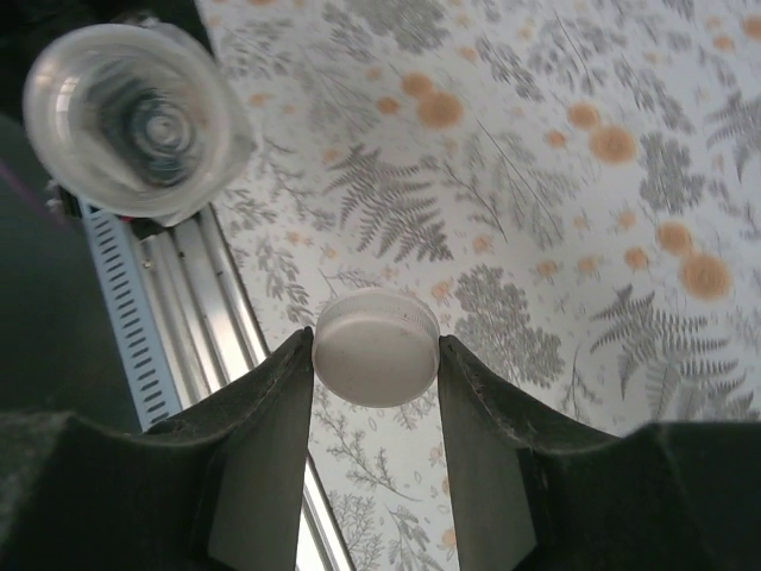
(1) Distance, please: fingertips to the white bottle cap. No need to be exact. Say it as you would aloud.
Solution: thirteen millimetres
